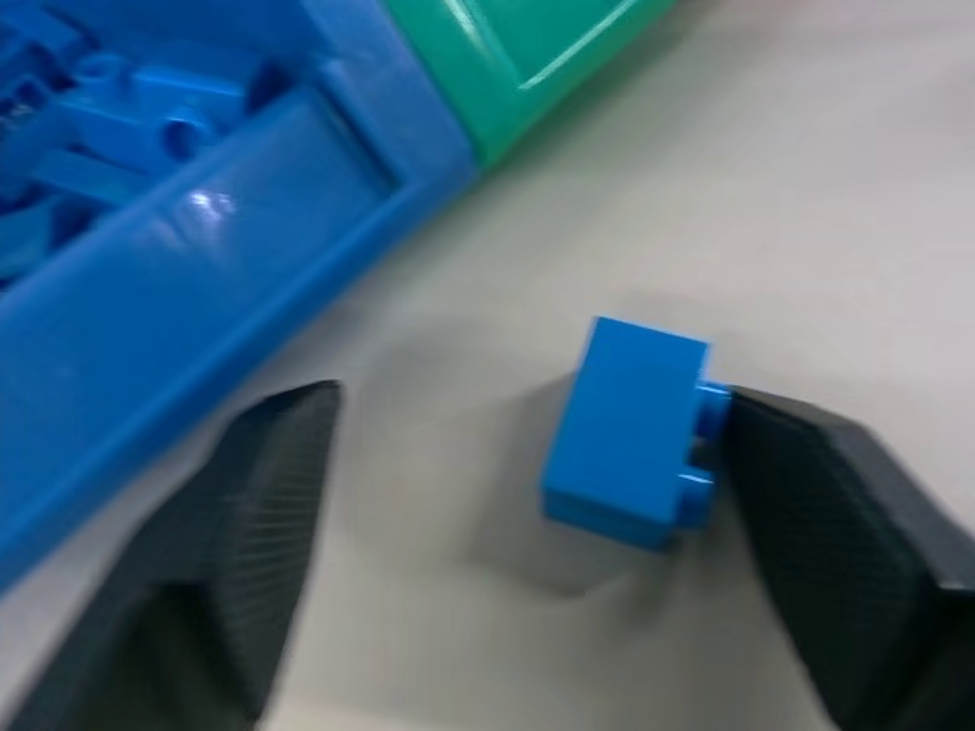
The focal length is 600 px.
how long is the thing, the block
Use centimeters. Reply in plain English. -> The real-world length of the block comes to approximately 3.3 cm.
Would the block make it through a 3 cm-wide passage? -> Yes.
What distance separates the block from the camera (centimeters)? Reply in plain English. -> The depth of the block is 8.9 cm.
